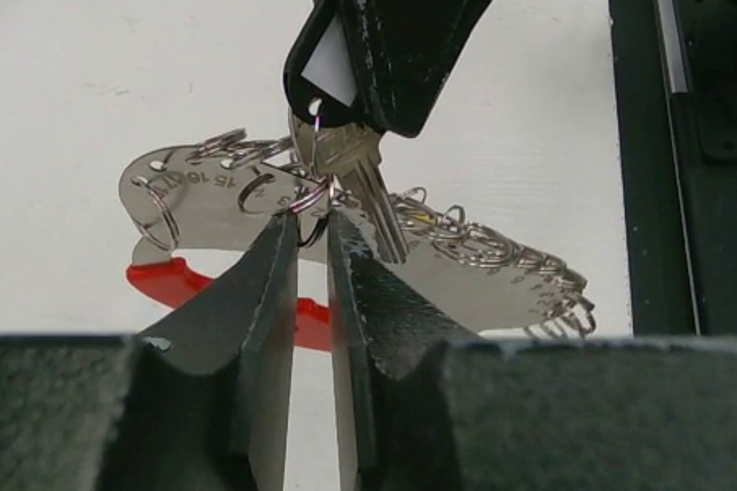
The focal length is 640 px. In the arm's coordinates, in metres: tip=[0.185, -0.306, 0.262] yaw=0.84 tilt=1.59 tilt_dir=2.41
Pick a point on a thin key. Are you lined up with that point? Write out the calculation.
Thin key: at (344, 150)
Spot straight below the gripper: (310, 224)
Error right in the image: about 0.011 m
Error up in the image: about 0.009 m
Image right, in the arm's axes = (cos(yaw), sin(yaw)) = (cos(0.84), sin(0.84)) = (0.667, 0.745)
Image up, in the arm's axes = (-sin(yaw), cos(yaw)) = (-0.745, 0.667)
Move = error right * image right + error up * image up = 0.011 * (0.667, 0.745) + 0.009 * (-0.745, 0.667) = (0.001, 0.014) m
New position = tip + move = (0.185, -0.306) + (0.001, 0.014) = (0.186, -0.292) m
Distance to move = sqrt(0.001^2 + 0.014^2) = 0.014 m
Lined up (within 0.02 m)? 0.014 < 0.02, so yes
